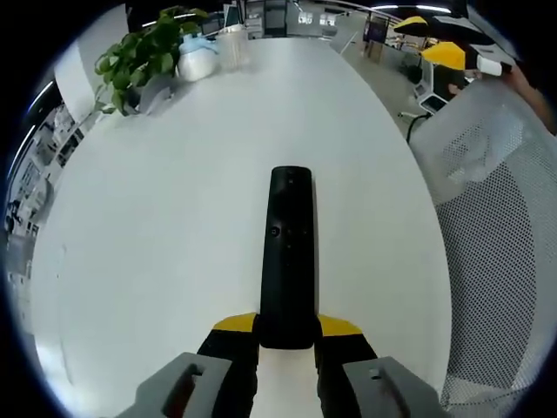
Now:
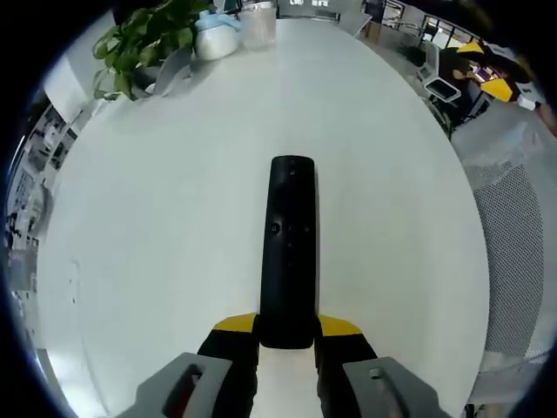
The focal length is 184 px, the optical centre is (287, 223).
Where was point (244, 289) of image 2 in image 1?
[153, 270]
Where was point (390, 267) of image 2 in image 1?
hidden
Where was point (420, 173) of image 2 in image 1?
[346, 175]
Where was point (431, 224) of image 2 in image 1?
[347, 229]
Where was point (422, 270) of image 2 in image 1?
[323, 280]
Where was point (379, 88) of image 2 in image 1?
[330, 98]
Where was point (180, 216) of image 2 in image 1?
[130, 213]
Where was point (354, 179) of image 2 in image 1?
[258, 184]
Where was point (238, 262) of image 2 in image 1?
[153, 249]
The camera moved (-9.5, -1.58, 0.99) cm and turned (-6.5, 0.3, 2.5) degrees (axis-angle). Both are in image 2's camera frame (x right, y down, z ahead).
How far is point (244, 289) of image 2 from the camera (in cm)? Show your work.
Match in image 1: (153, 270)
Lens distortion: too large to triangulate
Depth ≈ 13.2 cm
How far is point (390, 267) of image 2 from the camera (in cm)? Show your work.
Match in image 1: hidden, so can't triangulate
Depth ≈ 13.5 cm
